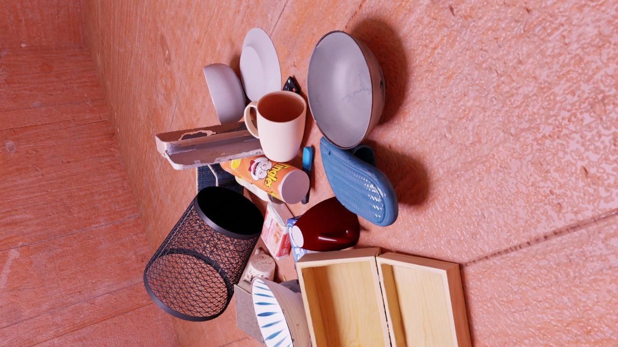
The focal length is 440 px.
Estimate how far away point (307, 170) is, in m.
0.784
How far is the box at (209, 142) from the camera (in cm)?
83.6
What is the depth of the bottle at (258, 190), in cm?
91.2
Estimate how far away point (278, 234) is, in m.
0.903
